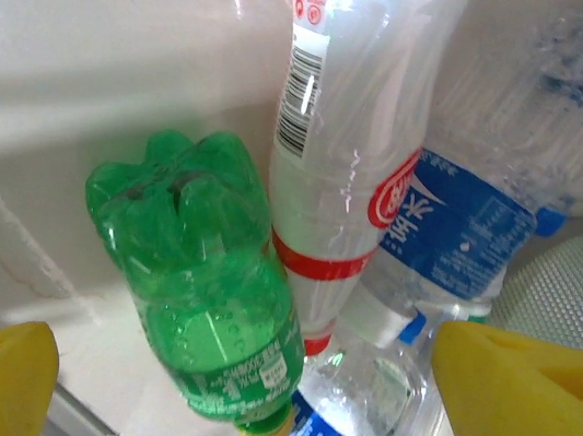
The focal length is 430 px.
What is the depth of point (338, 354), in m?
0.237
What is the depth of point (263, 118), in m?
0.178
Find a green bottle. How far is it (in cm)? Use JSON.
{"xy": [201, 281], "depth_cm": 12.6}
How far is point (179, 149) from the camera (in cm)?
15.4
